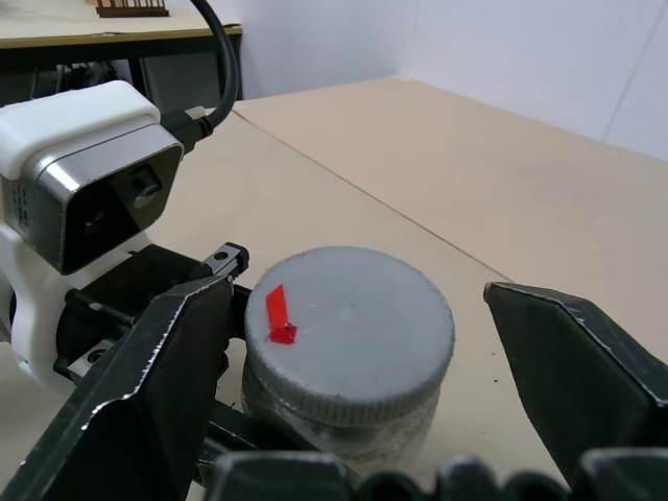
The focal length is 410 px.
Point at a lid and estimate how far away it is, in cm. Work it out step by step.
Location: (351, 329)
Edge pixels: (246, 336), (453, 336)
Span in pixels = 453 - 246 = 207 px
Physical span ≈ 5.1 cm
Depth = focal length * physical span / span in pixels = 410 * 5.1 / 207 = 10.1 cm
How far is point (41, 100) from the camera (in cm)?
11.4
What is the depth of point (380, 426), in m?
0.09
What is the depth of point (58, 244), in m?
0.11
